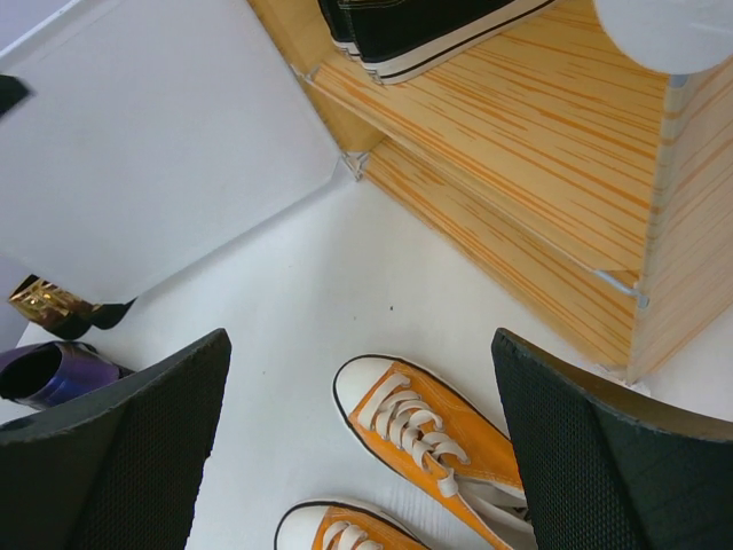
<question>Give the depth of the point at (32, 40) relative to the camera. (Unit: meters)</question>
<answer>0.374 meters</answer>
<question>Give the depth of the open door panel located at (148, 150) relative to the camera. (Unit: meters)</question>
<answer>0.475 meters</answer>
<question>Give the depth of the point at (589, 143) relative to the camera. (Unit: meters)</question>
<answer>0.281 meters</answer>
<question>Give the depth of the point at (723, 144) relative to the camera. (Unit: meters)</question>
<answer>0.149 meters</answer>
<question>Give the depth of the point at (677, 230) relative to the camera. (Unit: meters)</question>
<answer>0.174 meters</answer>
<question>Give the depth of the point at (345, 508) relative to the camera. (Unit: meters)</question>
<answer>0.353 meters</answer>
